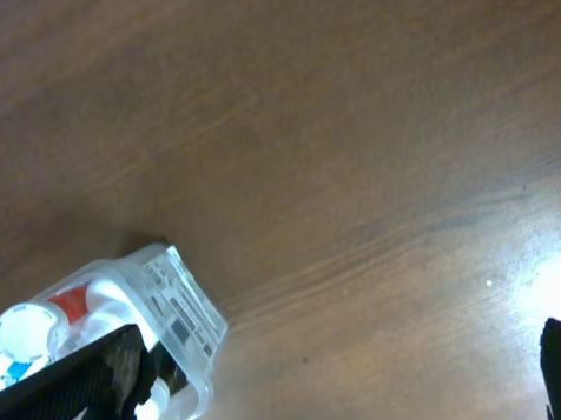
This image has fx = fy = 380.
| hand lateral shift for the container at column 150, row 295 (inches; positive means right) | -4.9 |
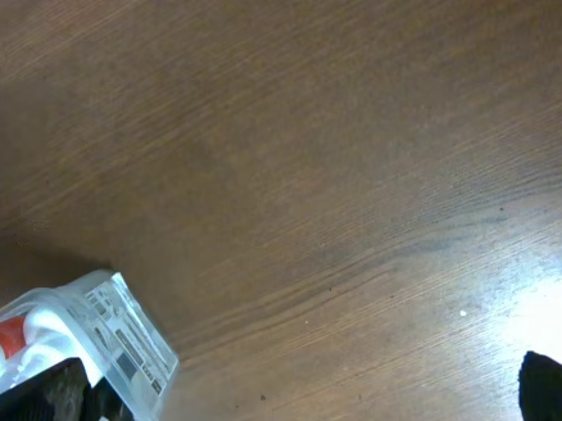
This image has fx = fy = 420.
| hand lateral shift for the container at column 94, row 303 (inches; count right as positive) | -5.3 |
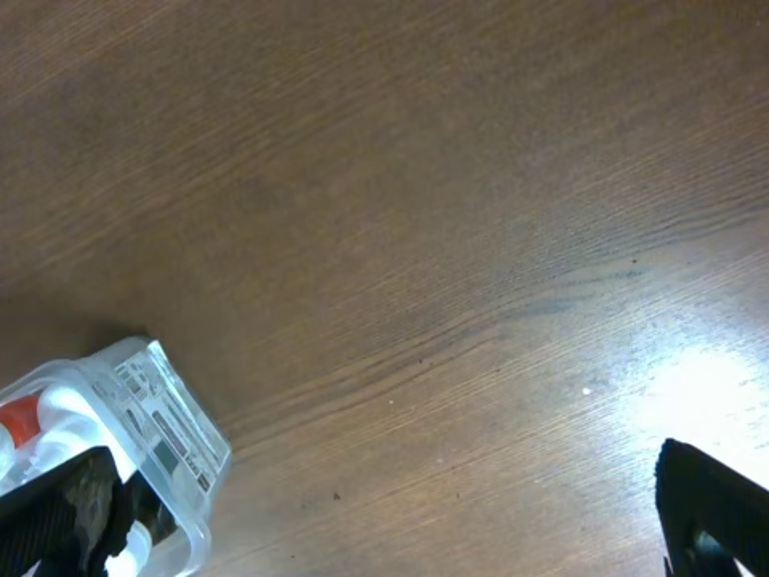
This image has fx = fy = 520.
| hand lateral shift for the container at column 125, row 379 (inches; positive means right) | -5.3 |
